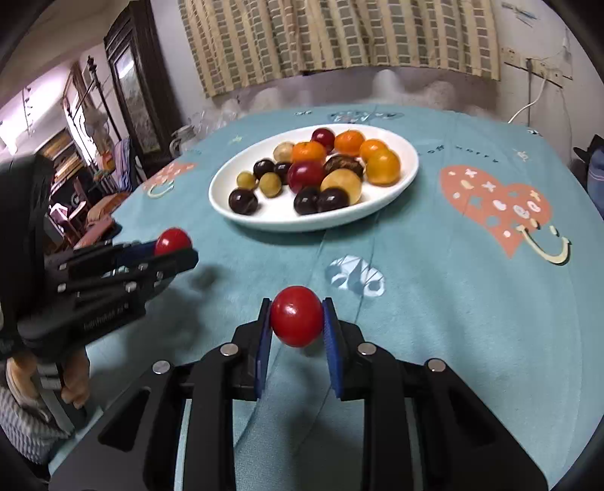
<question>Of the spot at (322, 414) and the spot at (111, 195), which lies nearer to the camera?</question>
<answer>the spot at (322, 414)</answer>
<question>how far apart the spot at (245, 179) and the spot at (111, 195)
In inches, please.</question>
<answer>roughly 76.1 in</answer>
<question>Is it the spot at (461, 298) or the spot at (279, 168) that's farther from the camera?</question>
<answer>the spot at (279, 168)</answer>
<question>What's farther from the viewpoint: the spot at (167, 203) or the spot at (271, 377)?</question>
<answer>the spot at (167, 203)</answer>
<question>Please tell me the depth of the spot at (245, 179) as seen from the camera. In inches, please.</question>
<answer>roughly 10.8 in</answer>
